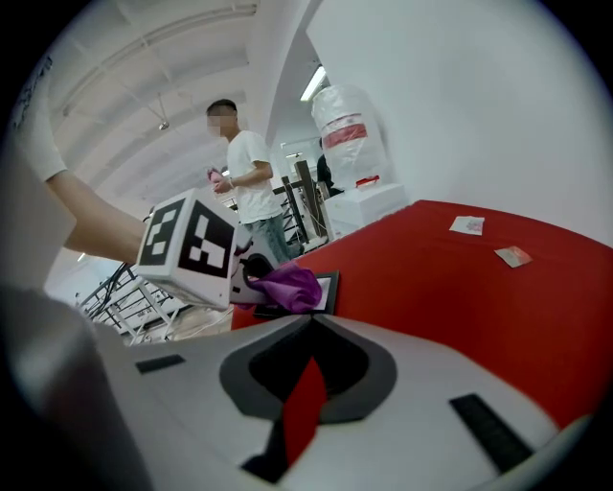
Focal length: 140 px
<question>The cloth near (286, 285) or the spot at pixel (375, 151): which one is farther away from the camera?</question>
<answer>The more distant is the spot at pixel (375, 151).</answer>
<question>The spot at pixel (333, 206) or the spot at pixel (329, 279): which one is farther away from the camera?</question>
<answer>The more distant is the spot at pixel (333, 206).</answer>
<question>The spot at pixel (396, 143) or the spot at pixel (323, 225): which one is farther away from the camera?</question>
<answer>The more distant is the spot at pixel (323, 225).</answer>
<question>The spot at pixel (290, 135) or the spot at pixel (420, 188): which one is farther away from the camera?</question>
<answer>The more distant is the spot at pixel (290, 135).</answer>
